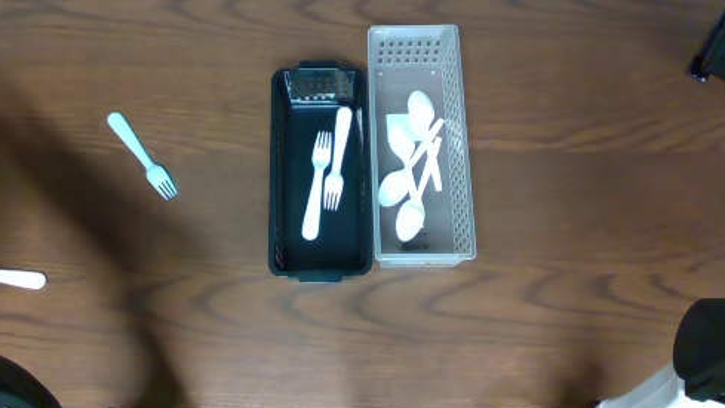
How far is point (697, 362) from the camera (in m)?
0.483
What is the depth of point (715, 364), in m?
0.459
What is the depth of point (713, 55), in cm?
62.3
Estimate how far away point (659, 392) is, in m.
0.576
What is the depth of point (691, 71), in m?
0.651
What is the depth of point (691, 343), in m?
0.501
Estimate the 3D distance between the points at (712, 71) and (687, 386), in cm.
29.3
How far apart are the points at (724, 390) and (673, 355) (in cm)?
4.5
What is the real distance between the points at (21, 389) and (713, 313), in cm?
48.4
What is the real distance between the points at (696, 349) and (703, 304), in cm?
3.4
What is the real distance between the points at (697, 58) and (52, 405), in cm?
64.3
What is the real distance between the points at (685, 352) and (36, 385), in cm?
48.2
